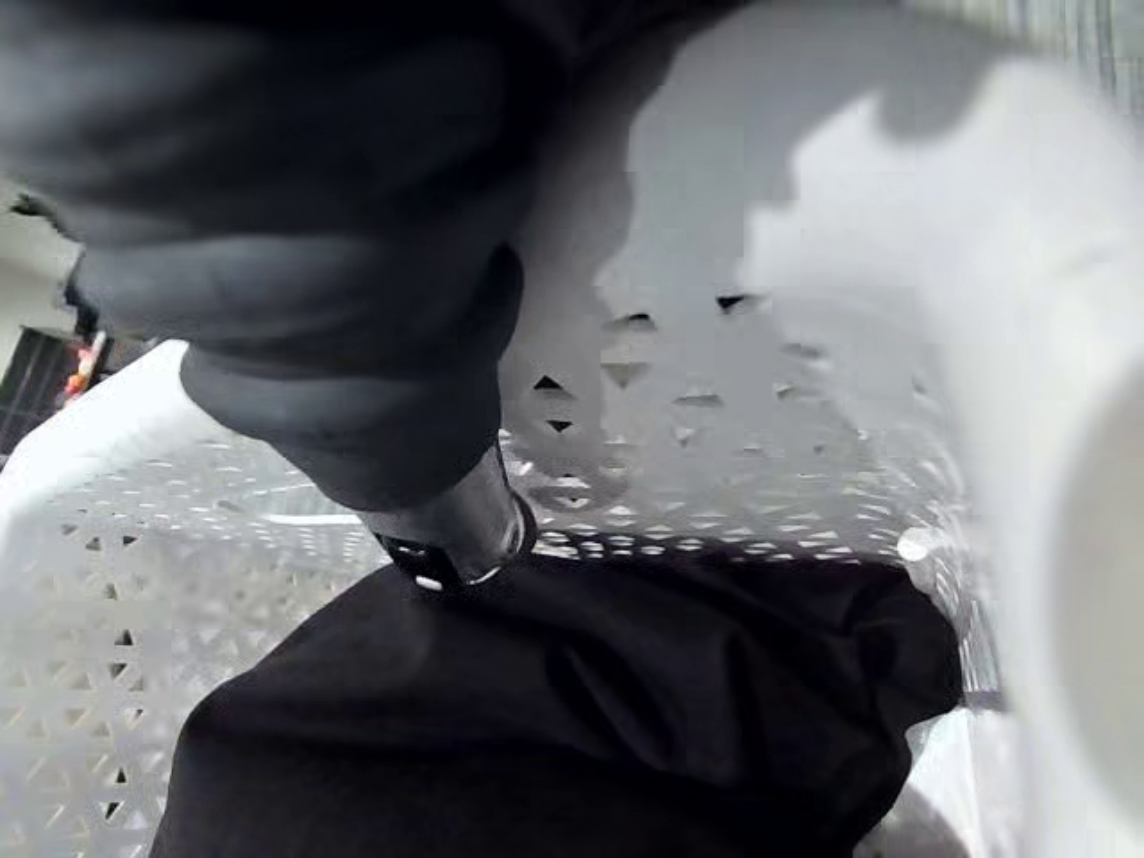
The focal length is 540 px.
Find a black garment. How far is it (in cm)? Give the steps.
Pixel: (676, 705)
Edges: (201, 705), (953, 705)
Apparent size = 953 - 201 = 752 px
Physical size ≈ 22.0 cm
Distance from the camera = focal length × physical size / apparent size = 540 × 22.0 / 752 = 15.8 cm
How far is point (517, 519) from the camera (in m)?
0.108
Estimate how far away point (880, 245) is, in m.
0.065
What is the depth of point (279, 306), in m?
0.050
